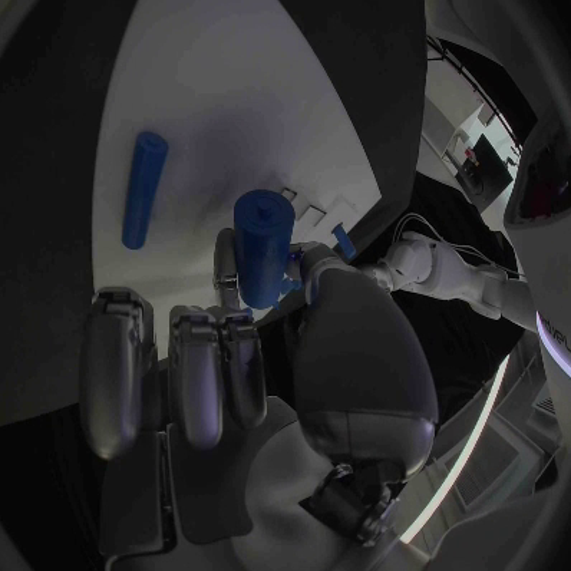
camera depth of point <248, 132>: 3.7 inches
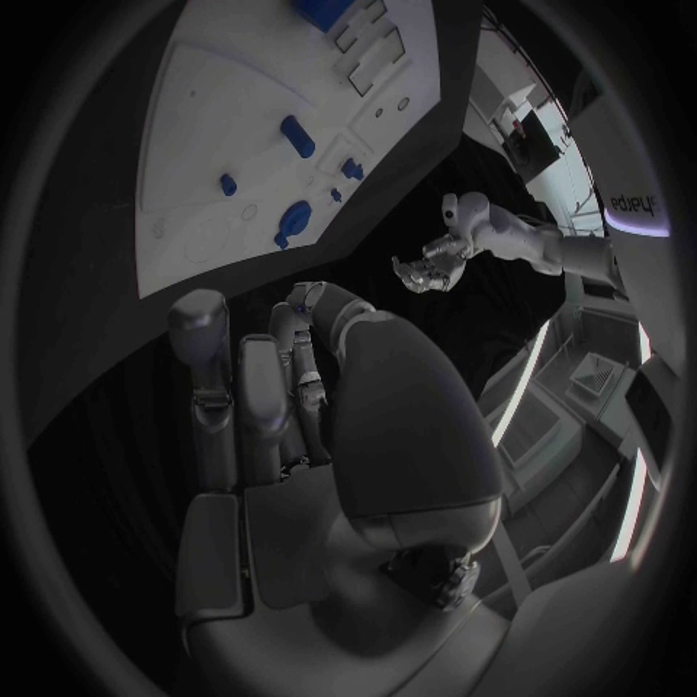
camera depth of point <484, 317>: 41.9 inches
